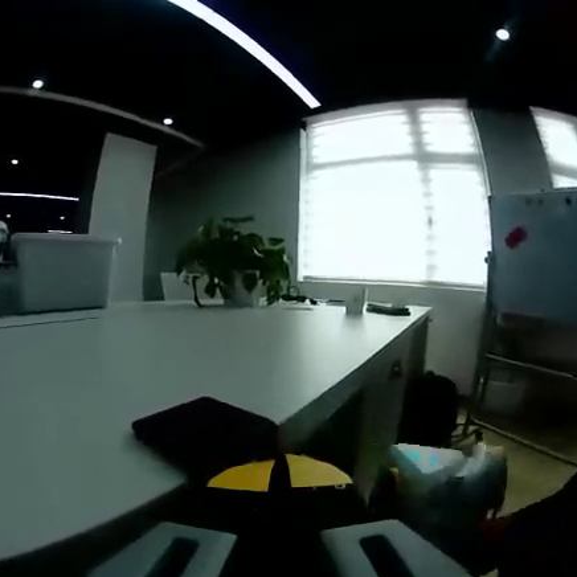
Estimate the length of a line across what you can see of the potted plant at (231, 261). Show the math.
True size ≈ 40.3 cm
Endpoints: (176, 261), (287, 261)
Size in the image = 287 − 176 = 111 px
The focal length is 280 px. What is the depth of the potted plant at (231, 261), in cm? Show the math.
Distance = focal length × true size ÷ size in the image = 280 × 40.3 ÷ 111 = 101.7 cm
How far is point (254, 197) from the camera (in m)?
3.038
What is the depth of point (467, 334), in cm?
182.5
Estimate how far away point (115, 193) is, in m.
2.776
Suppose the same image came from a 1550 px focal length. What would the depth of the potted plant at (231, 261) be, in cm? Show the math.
Distance = focal length × true size ÷ size in the image = 1550 × 40.3 ÷ 111 = 562.7 cm
